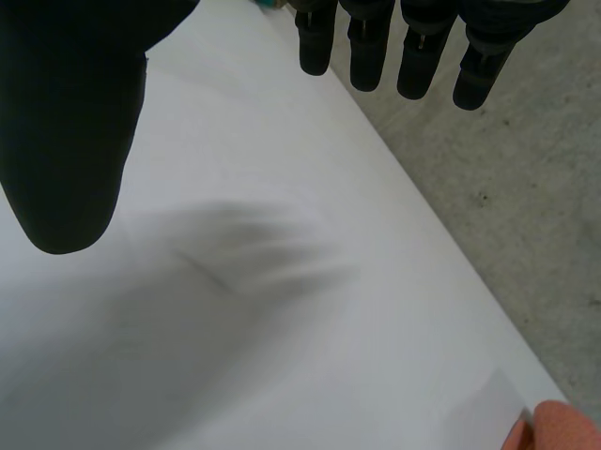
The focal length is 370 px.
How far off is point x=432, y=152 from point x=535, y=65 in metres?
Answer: Around 0.188 meters
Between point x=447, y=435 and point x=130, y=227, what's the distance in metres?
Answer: Around 0.258 meters
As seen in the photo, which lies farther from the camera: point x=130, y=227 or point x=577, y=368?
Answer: Point x=577, y=368
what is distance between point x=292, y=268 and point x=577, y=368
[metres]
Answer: Around 0.503 meters
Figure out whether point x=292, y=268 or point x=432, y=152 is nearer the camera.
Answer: Point x=292, y=268
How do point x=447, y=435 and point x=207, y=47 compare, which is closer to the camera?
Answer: Point x=447, y=435
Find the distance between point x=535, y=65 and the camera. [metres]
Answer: Around 0.537 meters
